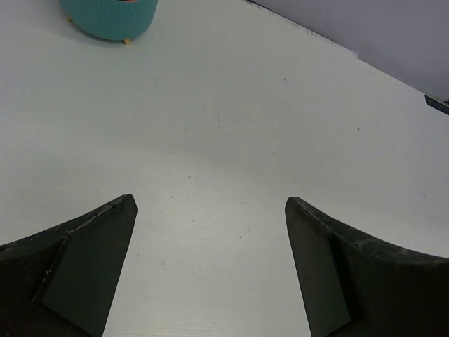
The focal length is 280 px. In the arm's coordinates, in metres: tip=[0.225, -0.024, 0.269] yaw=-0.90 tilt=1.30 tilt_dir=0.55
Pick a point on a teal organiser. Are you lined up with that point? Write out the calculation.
Teal organiser: at (114, 20)
Spot straight below the gripper: (138, 249)
Gap right in the picture ≈ -0.079 m
Gap up in the picture ≈ 0.307 m
Picture right, in the arm's axes = (cos(yaw), sin(yaw)) = (cos(-0.90), sin(-0.90)) = (0.622, -0.783)
Picture up, in the arm's axes = (-sin(yaw), cos(yaw)) = (0.783, 0.622)
Move = gap right · picture right + gap up · picture up = -0.079 · (0.622, -0.783) + 0.307 · (0.783, 0.622) = (0.191, 0.253) m
New position = tip + move = (0.225, -0.024) + (0.191, 0.253) = (0.416, 0.229) m
Length of the move = √(0.191² + 0.253²) = 0.317 m
Lined up (within 0.02 m)? 0.317 ≥ 0.02, so no
